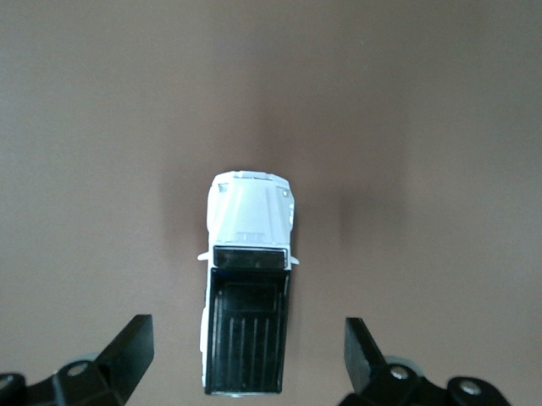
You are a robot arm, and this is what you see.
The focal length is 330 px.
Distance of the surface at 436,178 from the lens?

23.3 cm

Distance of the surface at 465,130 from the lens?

23.2 cm

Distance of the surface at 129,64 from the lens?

20.4 cm

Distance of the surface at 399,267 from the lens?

23.6 cm

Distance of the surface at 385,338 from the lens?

24.1 cm

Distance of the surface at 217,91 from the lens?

21.2 cm

